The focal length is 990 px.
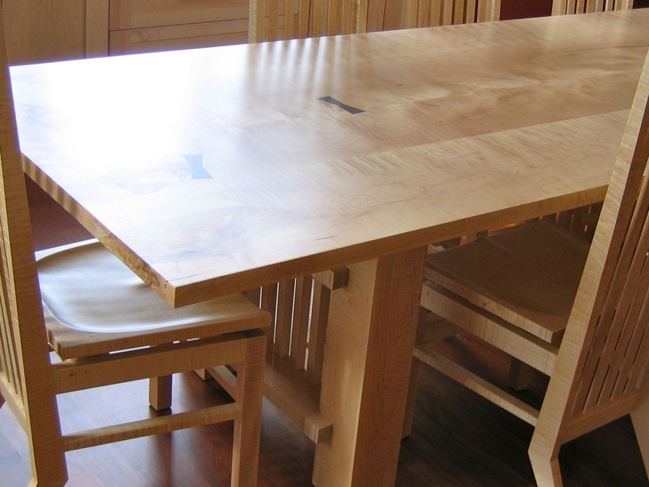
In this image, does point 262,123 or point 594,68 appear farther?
point 594,68

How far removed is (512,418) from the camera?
228 cm

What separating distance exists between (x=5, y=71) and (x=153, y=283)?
0.35 metres

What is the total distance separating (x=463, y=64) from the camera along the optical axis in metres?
2.33

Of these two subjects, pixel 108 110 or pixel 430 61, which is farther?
pixel 430 61

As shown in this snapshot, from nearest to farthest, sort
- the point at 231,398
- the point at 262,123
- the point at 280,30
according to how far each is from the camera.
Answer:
the point at 262,123, the point at 231,398, the point at 280,30

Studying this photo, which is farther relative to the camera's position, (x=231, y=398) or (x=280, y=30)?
(x=280, y=30)

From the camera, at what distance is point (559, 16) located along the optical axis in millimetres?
2877

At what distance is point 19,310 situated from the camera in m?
1.51

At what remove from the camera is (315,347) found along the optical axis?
2025 mm

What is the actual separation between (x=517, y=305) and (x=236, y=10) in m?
2.21

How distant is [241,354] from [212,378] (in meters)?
0.60

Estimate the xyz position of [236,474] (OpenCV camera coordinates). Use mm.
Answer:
(-165, 433, 1871)

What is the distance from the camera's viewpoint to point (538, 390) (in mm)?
2401

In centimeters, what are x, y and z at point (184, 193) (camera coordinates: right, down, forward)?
(-21, -8, 154)

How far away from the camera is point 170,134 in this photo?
1759mm

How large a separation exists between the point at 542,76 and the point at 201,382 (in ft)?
3.49

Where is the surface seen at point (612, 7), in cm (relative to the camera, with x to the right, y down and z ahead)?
(95, -78, 323)

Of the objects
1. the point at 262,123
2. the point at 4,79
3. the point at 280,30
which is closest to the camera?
the point at 4,79

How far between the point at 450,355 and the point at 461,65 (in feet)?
2.39

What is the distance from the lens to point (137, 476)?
1.97 m

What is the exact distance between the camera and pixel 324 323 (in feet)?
6.61

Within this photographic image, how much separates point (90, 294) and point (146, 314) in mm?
122
